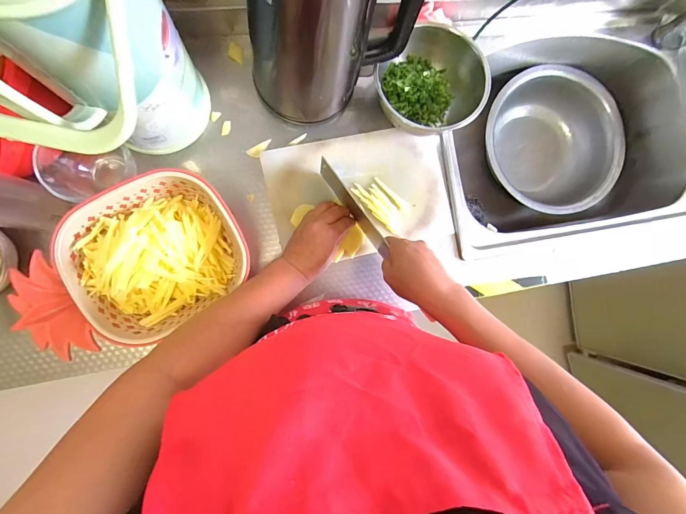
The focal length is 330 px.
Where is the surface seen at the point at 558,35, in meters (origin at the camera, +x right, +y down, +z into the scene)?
(0.430, -0.441, 0.655)

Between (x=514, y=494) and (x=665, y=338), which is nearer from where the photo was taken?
(x=514, y=494)

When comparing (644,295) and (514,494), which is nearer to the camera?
(514,494)

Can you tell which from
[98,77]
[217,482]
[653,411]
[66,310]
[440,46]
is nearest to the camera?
[217,482]

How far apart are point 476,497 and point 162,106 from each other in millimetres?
474

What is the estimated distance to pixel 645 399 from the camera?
1.099m

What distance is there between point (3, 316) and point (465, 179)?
90.7 cm

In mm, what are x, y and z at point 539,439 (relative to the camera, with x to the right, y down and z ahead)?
(108, 101, 181)

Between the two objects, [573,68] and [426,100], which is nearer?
[426,100]

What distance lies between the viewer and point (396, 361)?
22.4 centimetres

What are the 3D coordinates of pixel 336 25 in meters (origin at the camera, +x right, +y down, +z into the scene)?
(-0.007, -0.263, 0.374)

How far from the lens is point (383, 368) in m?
0.216

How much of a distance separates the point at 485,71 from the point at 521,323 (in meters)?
1.294

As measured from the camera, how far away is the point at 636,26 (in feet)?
2.228

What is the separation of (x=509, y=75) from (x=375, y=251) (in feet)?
1.737

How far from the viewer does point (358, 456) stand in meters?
0.165

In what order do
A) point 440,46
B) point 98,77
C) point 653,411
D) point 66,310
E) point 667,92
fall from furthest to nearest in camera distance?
1. point 653,411
2. point 667,92
3. point 440,46
4. point 66,310
5. point 98,77

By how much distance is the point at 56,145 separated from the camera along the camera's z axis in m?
0.304

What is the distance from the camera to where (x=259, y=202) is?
52.4 cm

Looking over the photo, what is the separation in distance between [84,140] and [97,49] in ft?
0.261

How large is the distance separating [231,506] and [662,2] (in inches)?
39.52

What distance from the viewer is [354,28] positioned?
15.11 inches

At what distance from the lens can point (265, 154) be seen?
1.703 feet
